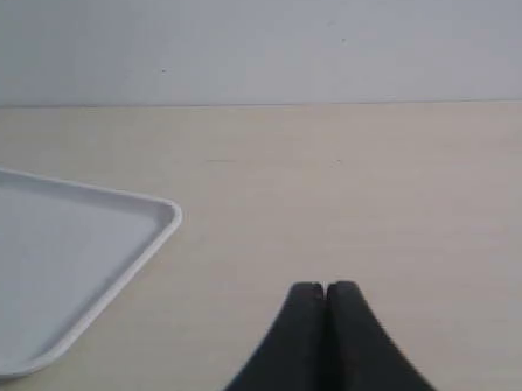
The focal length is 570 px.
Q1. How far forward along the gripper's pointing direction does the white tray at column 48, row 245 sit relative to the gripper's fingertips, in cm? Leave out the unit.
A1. 29.8

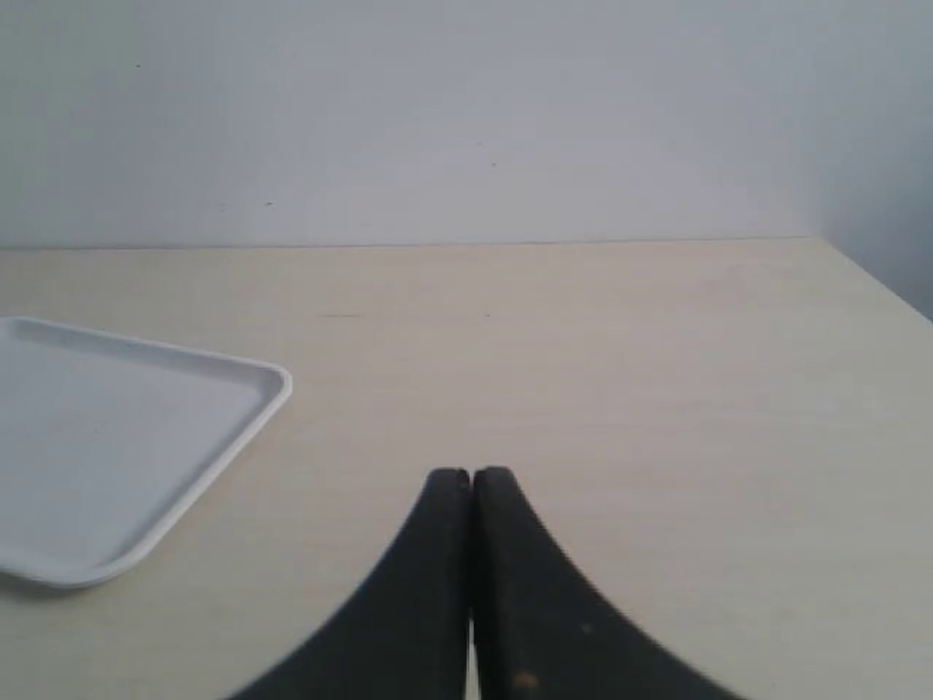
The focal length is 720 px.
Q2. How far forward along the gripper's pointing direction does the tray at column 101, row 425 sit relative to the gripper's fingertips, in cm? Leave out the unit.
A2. 29.4

